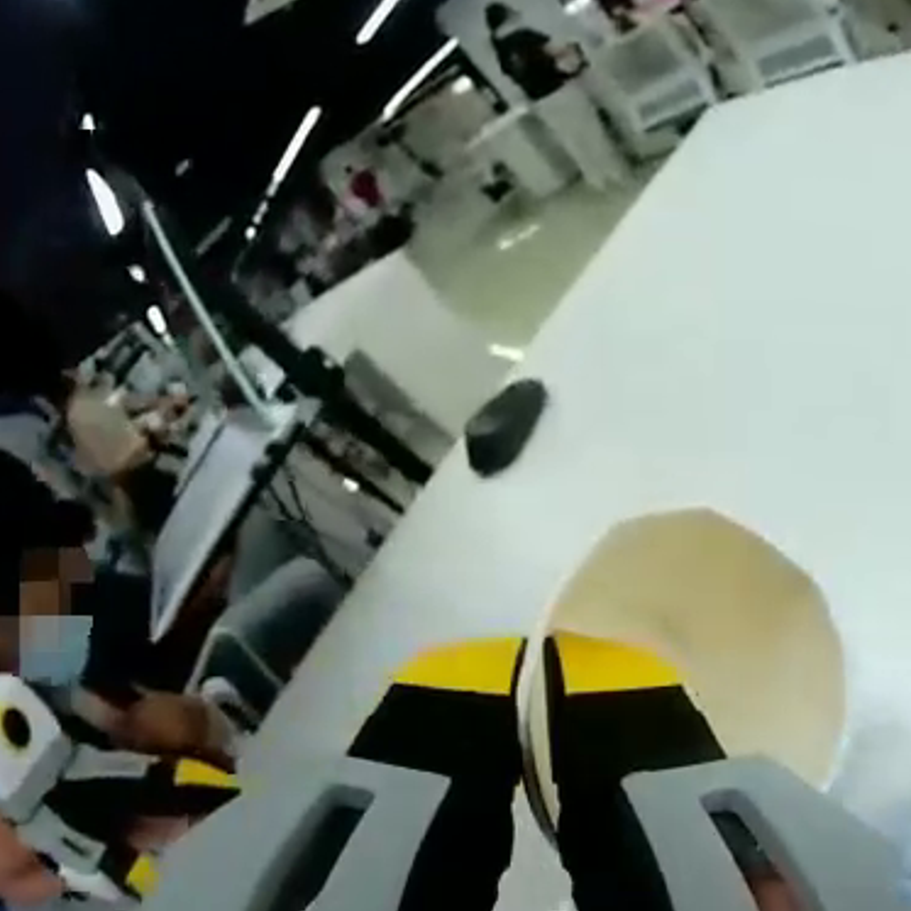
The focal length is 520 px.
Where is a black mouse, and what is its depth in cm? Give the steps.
Position in the image: (497, 431)
Edges: (470, 462), (543, 389)
Size in the image = √((543 - 470)² + (462 - 389)²) = 103 px
Real size ≈ 9.0 cm
Depth = focal length · real size / size in the image = 520 · 9.0 / 103 = 45.4 cm
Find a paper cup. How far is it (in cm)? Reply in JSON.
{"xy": [687, 584], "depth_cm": 12.9}
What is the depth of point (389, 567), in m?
0.443
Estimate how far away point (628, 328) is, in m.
0.471
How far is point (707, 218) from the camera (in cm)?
52.9
